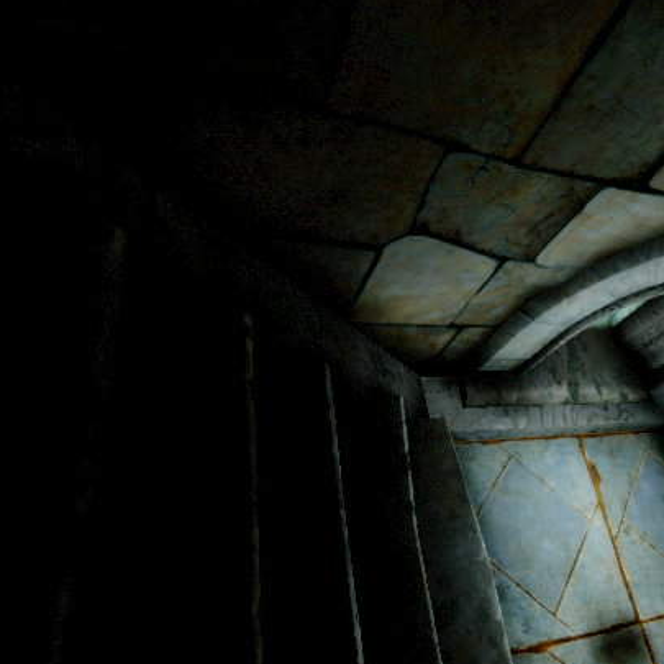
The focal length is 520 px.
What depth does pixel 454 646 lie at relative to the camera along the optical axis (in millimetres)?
1809

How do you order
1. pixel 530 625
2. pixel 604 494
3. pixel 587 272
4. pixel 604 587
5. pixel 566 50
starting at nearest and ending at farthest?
pixel 566 50 < pixel 587 272 < pixel 530 625 < pixel 604 587 < pixel 604 494

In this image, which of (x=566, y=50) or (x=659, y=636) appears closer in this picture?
(x=566, y=50)

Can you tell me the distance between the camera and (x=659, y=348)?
8.55 feet

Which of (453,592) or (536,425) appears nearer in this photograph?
(453,592)

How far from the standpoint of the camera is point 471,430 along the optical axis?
2.37m

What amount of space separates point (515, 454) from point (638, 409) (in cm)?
79

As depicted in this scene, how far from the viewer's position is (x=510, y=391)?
249cm

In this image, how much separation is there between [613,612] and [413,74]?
2.43m

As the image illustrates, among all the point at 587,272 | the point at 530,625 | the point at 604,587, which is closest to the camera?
the point at 587,272

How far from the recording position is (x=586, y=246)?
1.73 metres

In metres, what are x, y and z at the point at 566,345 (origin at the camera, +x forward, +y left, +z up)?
(2.73, -1.30, -0.07)

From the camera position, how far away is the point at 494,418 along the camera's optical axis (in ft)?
7.98

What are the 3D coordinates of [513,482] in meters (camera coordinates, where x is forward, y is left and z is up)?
(2.46, -0.89, -0.73)

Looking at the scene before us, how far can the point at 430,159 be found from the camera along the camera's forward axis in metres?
1.33

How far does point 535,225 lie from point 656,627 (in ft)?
6.61

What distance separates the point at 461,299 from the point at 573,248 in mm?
448

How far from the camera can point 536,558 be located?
7.55 ft

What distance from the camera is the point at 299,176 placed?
136 centimetres

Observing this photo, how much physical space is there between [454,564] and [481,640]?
0.26 m

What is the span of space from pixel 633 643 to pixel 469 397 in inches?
51.3

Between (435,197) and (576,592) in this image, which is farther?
(576,592)

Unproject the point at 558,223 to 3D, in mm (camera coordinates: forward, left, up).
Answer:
(1607, -740, 352)
